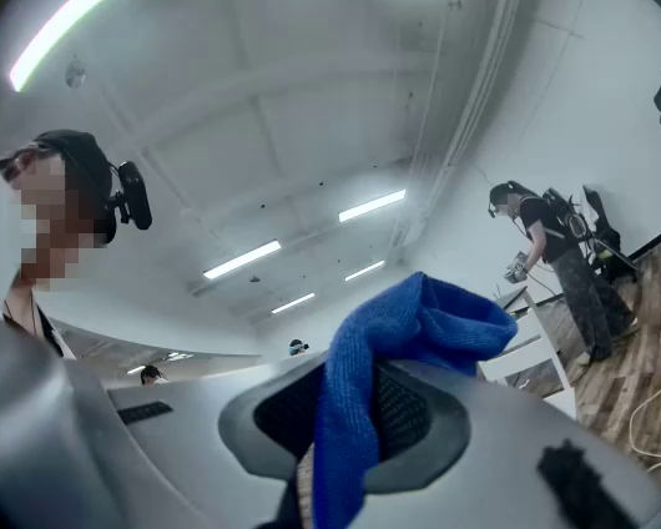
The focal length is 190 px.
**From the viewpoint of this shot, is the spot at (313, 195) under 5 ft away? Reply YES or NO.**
NO

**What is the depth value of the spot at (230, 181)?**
approx. 8.2 ft

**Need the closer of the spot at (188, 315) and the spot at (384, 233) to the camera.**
the spot at (188, 315)

